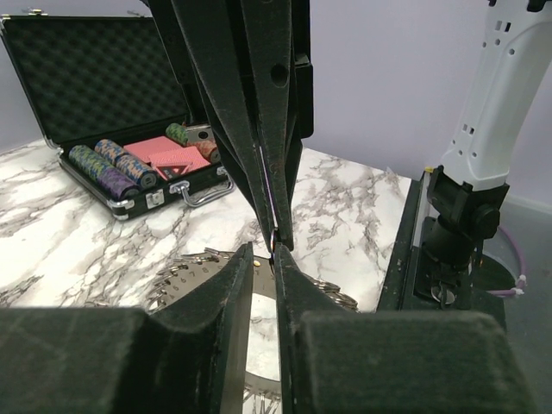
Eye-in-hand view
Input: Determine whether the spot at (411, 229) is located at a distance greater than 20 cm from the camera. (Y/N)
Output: Y
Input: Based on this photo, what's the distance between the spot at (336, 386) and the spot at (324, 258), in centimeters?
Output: 46 cm
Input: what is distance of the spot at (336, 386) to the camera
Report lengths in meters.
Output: 0.03 m
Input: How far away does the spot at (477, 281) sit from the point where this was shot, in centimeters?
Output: 49 cm
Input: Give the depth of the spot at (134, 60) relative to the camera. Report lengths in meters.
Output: 0.66 m
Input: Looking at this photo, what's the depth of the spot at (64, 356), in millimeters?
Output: 31 mm
